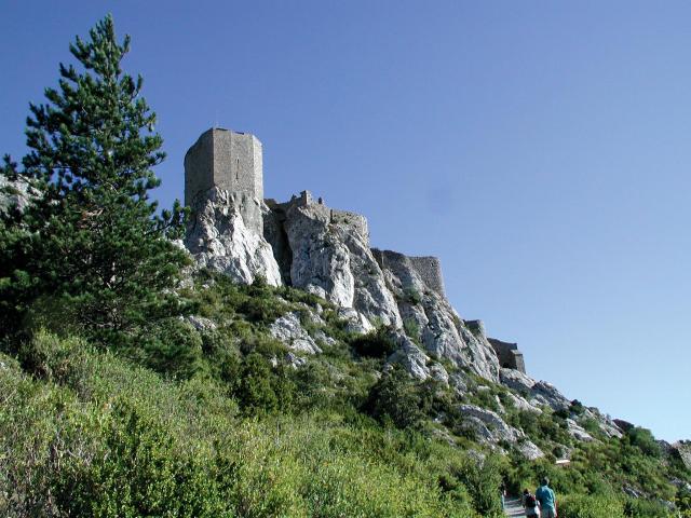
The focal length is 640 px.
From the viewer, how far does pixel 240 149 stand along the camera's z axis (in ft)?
146

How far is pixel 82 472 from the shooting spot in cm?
944

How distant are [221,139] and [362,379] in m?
20.3

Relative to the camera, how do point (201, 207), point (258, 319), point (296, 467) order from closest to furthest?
point (296, 467) < point (258, 319) < point (201, 207)

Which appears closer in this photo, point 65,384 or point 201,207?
point 65,384

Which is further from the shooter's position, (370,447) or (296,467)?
(370,447)

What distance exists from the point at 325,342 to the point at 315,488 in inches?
951

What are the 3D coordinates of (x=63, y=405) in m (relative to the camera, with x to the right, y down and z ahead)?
(-5.36, 2.78, 12.12)

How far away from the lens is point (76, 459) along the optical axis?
9727 millimetres

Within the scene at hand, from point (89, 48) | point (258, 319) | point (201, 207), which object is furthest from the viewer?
point (201, 207)

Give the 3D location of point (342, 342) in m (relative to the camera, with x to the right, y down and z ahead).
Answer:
(-0.16, 4.93, 37.59)

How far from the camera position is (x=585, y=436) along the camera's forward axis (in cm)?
4050

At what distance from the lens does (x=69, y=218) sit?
2044 cm

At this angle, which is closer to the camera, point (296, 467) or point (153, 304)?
point (296, 467)

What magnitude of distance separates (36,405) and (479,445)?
23265 millimetres

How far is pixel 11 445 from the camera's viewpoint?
10.1 metres

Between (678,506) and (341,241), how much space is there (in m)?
38.3

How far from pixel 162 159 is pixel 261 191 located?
22.7 meters

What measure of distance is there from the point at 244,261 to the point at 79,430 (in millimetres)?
30498

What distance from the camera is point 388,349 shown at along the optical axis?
38094 mm

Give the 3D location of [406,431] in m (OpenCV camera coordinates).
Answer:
(2.62, 7.40, 27.42)

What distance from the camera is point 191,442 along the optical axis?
39.4 feet

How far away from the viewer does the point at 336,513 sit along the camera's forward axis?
11641 mm
